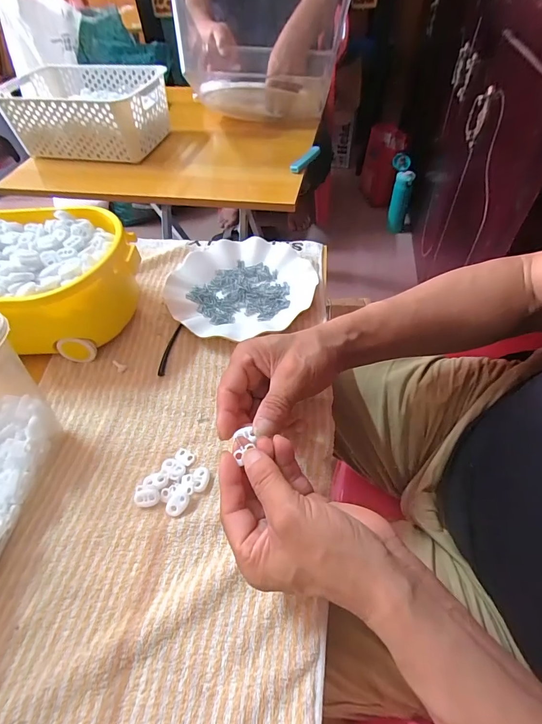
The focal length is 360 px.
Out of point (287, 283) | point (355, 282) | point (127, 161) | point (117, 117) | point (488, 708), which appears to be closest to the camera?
point (488, 708)

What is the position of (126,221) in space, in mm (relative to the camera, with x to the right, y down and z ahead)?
(-554, -536, 1417)

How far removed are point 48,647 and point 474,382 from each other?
47.3cm

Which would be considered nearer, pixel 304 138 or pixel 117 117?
pixel 117 117

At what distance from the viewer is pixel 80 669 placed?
247 millimetres

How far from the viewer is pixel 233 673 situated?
24.4 centimetres

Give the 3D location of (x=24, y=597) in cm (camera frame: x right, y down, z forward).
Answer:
(-19.1, 18.3, 27.9)

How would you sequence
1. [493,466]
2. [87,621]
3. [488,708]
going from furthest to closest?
[493,466]
[87,621]
[488,708]

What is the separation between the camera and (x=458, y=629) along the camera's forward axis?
0.20m

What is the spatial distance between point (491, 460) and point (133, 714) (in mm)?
344

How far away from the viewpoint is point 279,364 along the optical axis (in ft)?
0.99

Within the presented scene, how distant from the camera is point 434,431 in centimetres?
42.2

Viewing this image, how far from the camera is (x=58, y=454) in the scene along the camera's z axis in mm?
356

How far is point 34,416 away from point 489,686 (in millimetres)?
369

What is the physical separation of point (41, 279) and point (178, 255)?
0.20 meters

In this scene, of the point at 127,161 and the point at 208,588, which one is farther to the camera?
the point at 127,161

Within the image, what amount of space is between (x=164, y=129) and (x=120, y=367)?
657 millimetres

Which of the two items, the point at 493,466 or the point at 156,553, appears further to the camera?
the point at 493,466

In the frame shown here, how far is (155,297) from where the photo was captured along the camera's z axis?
492 millimetres

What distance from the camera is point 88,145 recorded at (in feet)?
2.43

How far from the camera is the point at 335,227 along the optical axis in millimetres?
1579

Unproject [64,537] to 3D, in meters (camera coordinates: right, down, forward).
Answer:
(-0.174, 0.149, 0.305)

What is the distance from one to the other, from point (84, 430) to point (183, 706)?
245 millimetres
